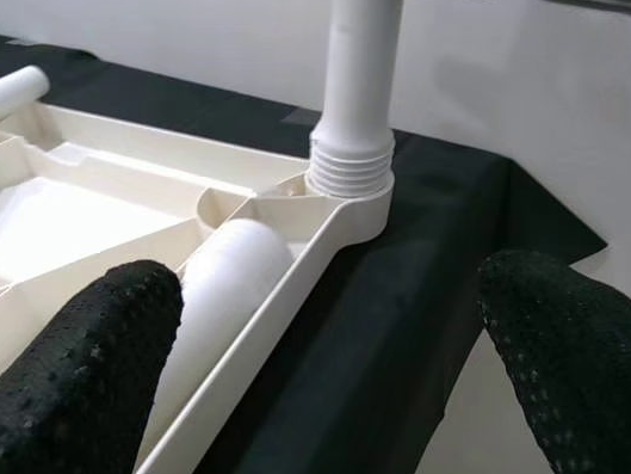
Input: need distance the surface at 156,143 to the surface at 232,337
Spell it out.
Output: Two hundred nineteen millimetres.
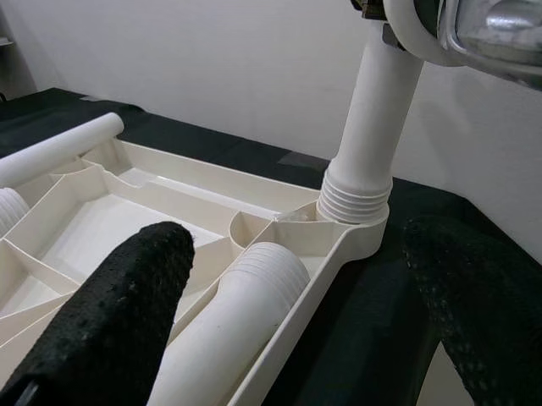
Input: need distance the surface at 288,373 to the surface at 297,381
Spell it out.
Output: Eight millimetres.
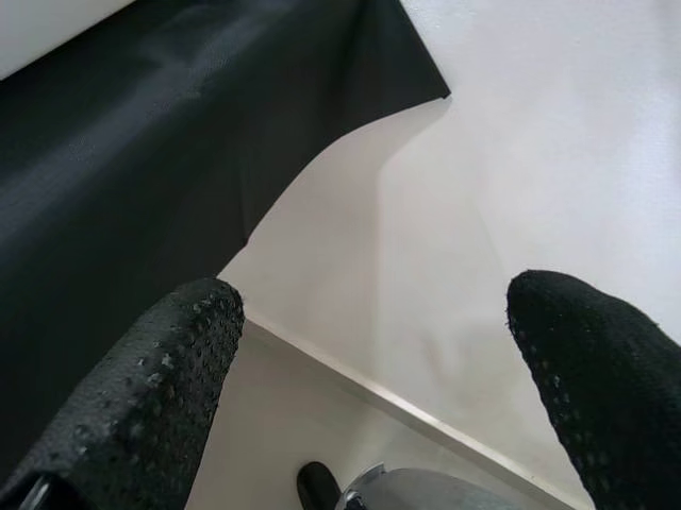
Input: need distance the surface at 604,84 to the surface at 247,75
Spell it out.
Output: Two hundred thirty-six millimetres.
